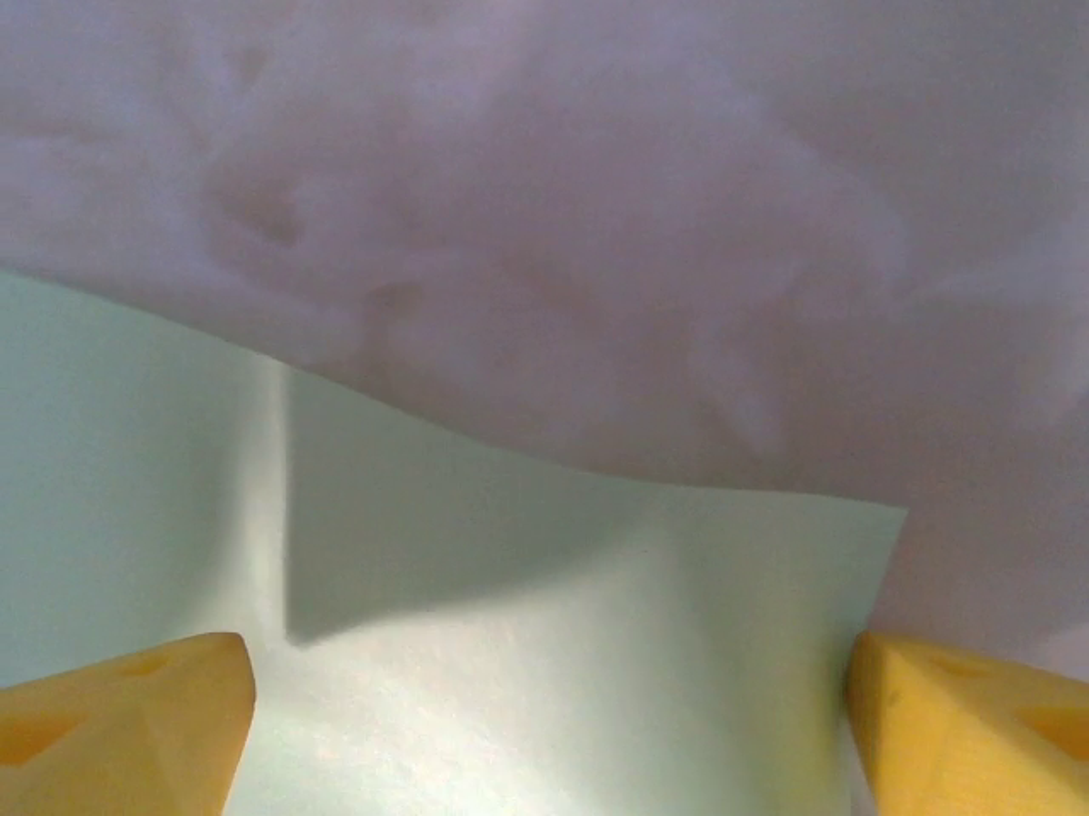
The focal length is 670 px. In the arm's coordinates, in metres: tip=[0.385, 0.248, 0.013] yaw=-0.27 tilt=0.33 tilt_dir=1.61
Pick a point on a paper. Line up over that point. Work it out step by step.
Paper: pixel (489, 629)
Where the gripper would land: (550, 659)
Gap right in the image ≈ -0.009 m
Gap up in the image ≈ 0.004 m
Image right, in the arm's axes = (cos(yaw), sin(yaw)) = (cos(-0.27), sin(-0.27)) = (0.964, -0.267)
Image up, in the arm's axes = (-sin(yaw), cos(yaw)) = (0.267, 0.964)
Move = gap right × image right + gap up × image up = -0.009 × (0.964, -0.267) + 0.004 × (0.267, 0.964) = (-0.008, 0.006) m
Target = tip + move = (0.385, 0.248) + (-0.008, 0.006) = (0.377, 0.254) m
Length of the move = √((-0.008)² + 0.006²) = 0.010 m
Lined up to begin with (within 0.02 m)? 0.010 < 0.02, so yes
